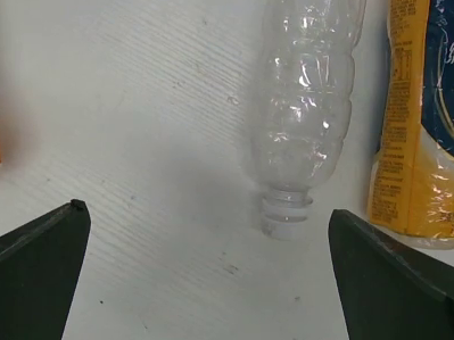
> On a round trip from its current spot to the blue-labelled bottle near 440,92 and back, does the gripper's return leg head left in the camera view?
Yes
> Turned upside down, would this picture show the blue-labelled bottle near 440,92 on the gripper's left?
Yes
